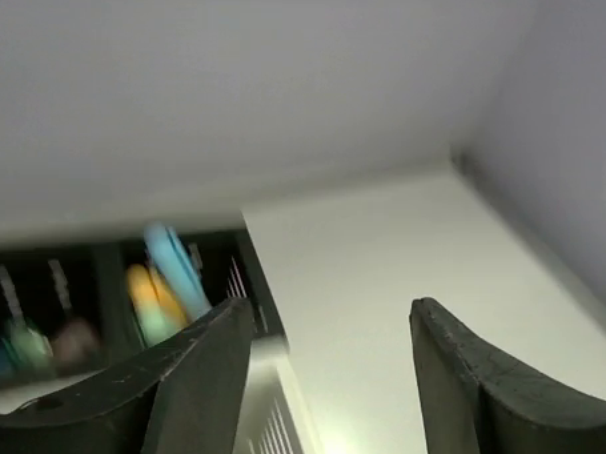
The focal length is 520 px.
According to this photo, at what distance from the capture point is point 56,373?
0.282 meters

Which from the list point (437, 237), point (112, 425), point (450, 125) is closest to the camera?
point (112, 425)

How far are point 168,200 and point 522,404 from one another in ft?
1.799

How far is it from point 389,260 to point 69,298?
1.102ft

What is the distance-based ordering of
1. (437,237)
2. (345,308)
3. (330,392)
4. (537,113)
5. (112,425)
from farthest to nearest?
(537,113), (437,237), (345,308), (330,392), (112,425)

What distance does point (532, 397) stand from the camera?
0.072 m

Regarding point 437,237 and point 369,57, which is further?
point 437,237

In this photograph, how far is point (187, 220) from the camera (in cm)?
58.0

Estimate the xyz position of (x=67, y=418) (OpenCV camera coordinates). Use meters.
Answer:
(-0.029, 0.024, 0.065)

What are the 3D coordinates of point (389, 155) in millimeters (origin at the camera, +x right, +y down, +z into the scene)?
(120, -99, 715)

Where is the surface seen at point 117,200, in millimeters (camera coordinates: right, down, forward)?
(-189, -27, 555)

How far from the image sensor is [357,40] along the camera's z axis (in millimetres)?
552

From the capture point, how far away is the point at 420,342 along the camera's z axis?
130mm

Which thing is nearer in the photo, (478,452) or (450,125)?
(478,452)

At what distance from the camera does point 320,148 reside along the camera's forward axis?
64.2cm

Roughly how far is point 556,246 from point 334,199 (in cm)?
31.3

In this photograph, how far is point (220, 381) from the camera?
115 millimetres

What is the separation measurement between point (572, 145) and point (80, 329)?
1.927 ft

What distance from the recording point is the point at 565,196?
65.6 centimetres

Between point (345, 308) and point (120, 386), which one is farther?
point (345, 308)

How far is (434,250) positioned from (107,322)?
0.403 metres

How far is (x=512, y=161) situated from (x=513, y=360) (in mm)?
693

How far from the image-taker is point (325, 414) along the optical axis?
431 mm
